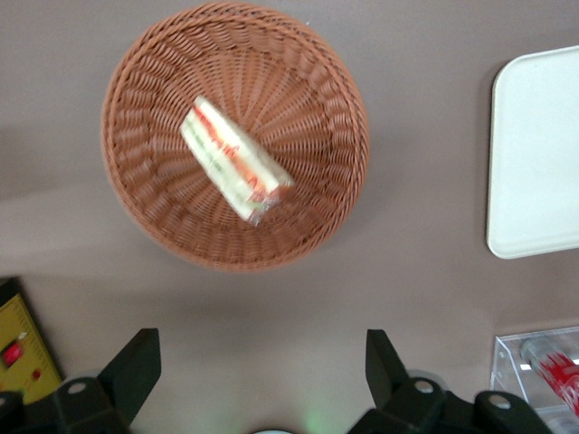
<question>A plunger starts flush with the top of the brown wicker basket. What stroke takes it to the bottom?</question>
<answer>4.4 cm.</answer>
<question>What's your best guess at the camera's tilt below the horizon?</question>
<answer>69°.</answer>
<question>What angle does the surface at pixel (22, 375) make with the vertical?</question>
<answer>1°.</answer>
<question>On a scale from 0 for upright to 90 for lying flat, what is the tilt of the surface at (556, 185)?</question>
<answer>89°.</answer>
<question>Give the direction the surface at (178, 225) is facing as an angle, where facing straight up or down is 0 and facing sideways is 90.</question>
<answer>56°.</answer>
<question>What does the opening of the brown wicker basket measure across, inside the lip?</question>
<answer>27.3 cm.</answer>
